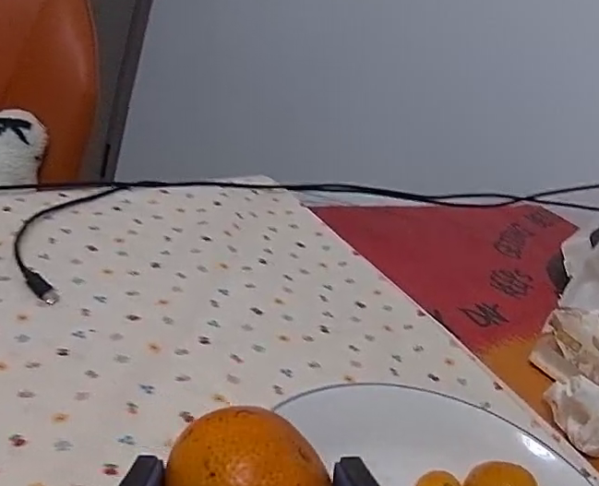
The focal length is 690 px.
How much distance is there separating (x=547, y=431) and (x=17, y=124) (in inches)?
25.29

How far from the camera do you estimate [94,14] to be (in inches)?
65.61

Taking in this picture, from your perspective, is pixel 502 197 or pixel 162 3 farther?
pixel 162 3

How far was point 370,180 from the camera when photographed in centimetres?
120.6

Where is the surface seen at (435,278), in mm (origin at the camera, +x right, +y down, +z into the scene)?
(117, 30, 586)

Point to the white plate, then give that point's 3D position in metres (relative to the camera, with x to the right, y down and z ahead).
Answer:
[378, 420], at (0.041, 0.089, 0.336)

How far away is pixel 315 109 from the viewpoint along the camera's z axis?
1.30 metres

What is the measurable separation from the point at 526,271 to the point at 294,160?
2.447ft

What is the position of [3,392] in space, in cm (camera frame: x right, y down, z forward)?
(-14.5, 7.2, 30.9)

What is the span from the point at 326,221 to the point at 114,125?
138.7cm

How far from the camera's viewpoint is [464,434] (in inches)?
13.53

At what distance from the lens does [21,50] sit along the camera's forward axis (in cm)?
77.7

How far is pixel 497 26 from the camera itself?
0.99 m

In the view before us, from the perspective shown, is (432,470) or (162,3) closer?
(432,470)

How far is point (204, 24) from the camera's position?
1561 millimetres

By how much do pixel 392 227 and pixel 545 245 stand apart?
0.23 meters

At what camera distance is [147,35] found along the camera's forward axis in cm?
176.3

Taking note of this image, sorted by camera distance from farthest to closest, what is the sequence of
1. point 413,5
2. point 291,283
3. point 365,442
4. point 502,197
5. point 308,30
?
point 308,30 > point 413,5 > point 502,197 > point 291,283 > point 365,442
